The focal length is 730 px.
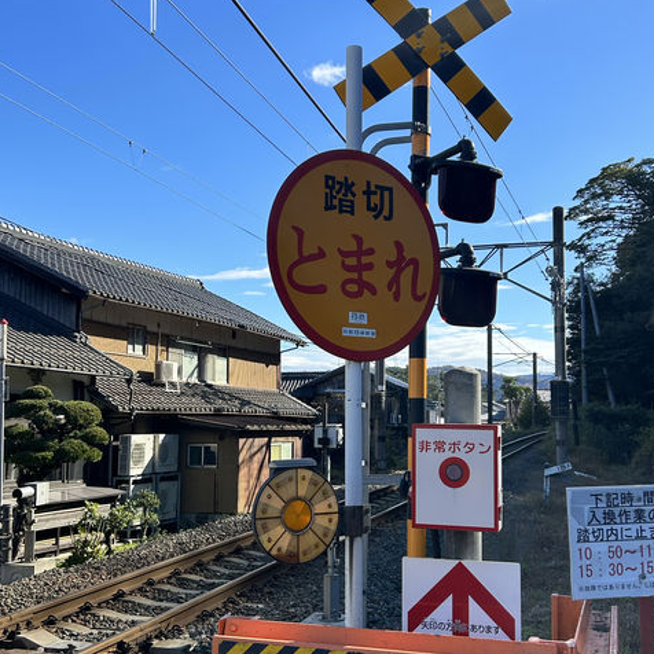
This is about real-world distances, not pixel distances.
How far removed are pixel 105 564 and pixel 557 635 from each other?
923 centimetres

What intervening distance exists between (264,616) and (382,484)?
5.35 metres

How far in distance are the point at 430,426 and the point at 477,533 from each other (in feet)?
1.96

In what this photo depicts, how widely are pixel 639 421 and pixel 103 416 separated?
74.6ft

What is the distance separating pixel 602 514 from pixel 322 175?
221 cm

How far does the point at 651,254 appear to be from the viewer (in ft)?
133

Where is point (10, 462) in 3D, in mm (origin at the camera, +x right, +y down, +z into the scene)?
(-5597, 2394, 12864)

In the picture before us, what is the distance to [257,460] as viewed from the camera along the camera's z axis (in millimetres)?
20307

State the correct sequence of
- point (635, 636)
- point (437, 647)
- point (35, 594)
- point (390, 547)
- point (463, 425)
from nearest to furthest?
point (437, 647)
point (463, 425)
point (635, 636)
point (35, 594)
point (390, 547)

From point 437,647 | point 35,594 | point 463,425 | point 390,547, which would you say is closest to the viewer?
point 437,647

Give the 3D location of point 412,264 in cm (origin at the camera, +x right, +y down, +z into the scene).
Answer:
(41, -30, 352)

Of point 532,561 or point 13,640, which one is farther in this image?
point 532,561

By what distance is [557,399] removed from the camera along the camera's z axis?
1807 cm

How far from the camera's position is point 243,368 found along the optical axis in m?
24.8

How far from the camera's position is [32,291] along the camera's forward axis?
17.6 m

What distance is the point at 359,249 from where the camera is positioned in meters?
3.39

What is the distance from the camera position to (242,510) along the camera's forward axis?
19121mm

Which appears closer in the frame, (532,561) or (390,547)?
(532,561)

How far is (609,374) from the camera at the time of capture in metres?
43.1

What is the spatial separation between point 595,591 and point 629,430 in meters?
25.9

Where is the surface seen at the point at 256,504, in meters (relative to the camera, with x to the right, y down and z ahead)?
(-0.34, 0.86, 3.51)

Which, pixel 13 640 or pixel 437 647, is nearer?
pixel 437 647

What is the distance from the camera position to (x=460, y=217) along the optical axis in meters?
4.28
